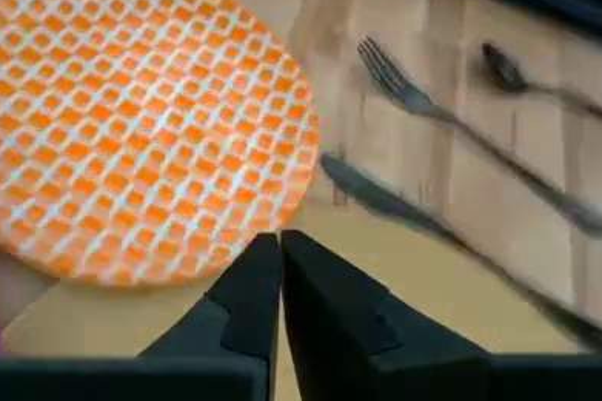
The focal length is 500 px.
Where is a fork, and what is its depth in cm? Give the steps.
Position in the image: (405, 93)
Endpoints: (359, 52), (600, 236)
Size in the image = sqrt((600 - 359)^2 + (236 - 52)^2) = 303 px
Physical size ≈ 20.7 cm
Depth = focal length * physical size / size in the image = 500 * 20.7 / 303 = 34.2 cm
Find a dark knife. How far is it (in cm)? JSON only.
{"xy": [388, 205], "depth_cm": 30.5}
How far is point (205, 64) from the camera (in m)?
0.303
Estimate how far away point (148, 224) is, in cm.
24.6
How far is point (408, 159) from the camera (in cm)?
32.9
